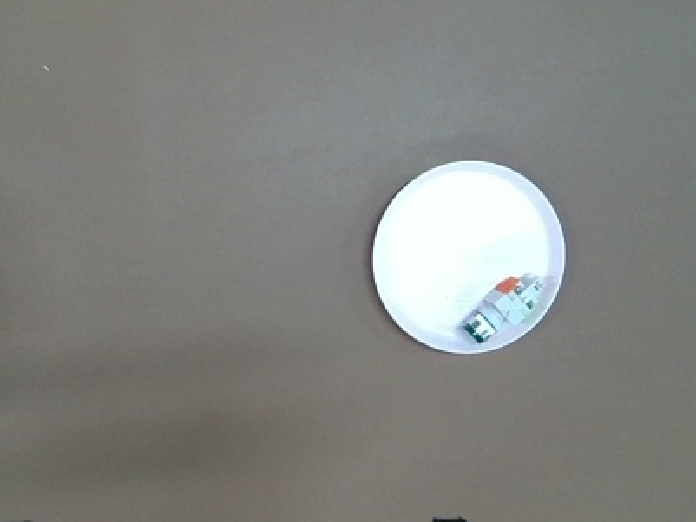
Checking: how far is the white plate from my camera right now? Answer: about 653 millimeters
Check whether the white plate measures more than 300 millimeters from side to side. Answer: no
